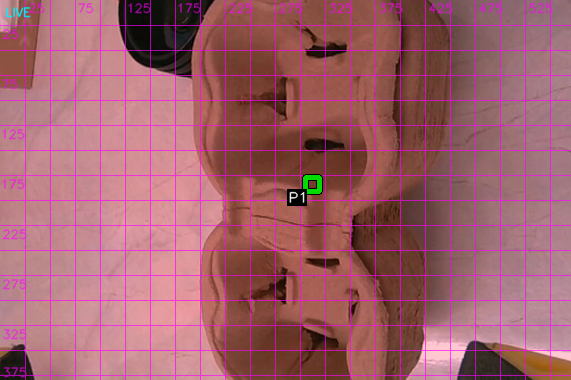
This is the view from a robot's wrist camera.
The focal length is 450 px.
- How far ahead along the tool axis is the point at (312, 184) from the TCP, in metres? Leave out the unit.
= 0.116
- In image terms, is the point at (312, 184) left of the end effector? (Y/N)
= N.
